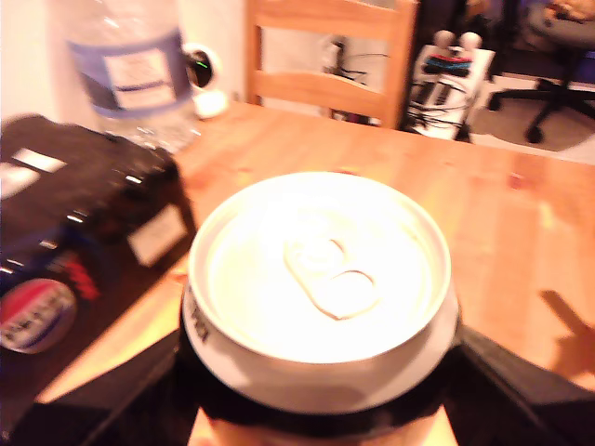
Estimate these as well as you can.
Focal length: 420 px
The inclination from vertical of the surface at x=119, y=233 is 7 deg.
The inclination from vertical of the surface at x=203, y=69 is 9 deg.
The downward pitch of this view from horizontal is 40 deg.
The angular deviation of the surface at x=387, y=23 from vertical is 7 deg.
